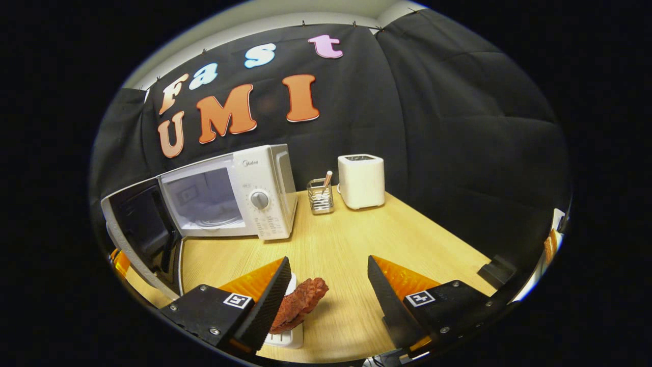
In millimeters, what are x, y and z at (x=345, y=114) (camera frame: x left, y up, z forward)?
(-87, 402, 716)

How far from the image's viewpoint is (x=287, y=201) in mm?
389

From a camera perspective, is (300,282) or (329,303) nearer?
(329,303)

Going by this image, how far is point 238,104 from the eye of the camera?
0.623 m

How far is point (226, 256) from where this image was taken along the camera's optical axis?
29.9 centimetres

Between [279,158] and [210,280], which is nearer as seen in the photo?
[210,280]

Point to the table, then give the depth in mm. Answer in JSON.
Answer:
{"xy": [352, 240], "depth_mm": 333}

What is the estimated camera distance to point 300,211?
528 mm

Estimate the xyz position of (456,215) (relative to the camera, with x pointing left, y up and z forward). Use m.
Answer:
(-0.567, -0.137, 0.540)

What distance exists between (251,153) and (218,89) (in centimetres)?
73.6

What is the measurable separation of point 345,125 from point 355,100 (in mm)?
161

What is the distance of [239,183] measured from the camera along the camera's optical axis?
1.007ft

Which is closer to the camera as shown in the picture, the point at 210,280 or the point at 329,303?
the point at 329,303

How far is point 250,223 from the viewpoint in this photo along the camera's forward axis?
14.50 inches

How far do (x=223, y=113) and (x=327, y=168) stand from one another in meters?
0.644

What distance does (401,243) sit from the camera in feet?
0.936

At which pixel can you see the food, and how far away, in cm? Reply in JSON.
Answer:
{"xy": [298, 303], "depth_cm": 12.5}

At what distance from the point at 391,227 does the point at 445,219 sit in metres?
0.469

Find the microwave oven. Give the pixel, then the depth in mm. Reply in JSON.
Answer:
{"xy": [240, 191], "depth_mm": 313}

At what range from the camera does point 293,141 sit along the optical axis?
0.729 metres
